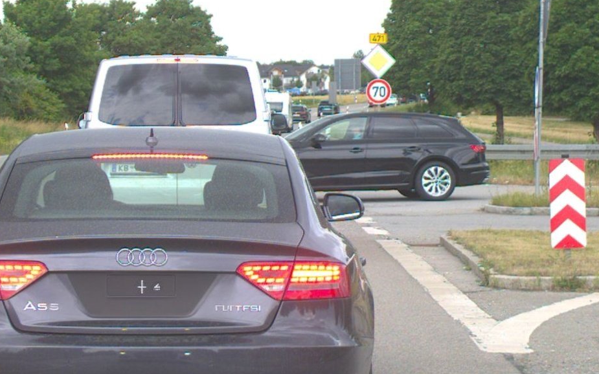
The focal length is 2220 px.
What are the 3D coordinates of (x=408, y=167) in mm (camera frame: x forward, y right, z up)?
(35499, 1735, 306)

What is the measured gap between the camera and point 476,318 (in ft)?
51.7

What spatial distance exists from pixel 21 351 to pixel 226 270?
2.63ft

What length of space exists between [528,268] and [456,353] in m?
5.07

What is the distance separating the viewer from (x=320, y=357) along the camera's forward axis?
8.13m

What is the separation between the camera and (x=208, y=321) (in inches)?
319

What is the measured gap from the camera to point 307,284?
8155 millimetres

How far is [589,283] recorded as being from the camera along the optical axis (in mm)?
17801

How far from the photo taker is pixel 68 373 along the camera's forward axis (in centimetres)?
797

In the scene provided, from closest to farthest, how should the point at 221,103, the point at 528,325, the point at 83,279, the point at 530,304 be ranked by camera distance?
the point at 83,279
the point at 528,325
the point at 530,304
the point at 221,103

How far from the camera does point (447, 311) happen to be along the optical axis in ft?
53.4

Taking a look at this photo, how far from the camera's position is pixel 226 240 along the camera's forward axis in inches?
322

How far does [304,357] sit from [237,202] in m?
0.80

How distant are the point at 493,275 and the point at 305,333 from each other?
1166 cm

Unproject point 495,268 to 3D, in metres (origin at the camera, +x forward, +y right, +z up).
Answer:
(19.24, 1.69, -0.70)

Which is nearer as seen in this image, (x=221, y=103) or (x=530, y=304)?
(x=530, y=304)

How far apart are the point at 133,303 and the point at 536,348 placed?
6.18 metres

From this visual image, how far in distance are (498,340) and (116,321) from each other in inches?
252

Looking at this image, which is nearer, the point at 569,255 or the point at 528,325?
the point at 528,325

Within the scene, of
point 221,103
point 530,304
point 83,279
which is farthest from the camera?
point 221,103

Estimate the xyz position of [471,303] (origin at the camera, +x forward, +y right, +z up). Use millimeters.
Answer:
(16937, 1306, -880)

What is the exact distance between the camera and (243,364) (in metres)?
7.98
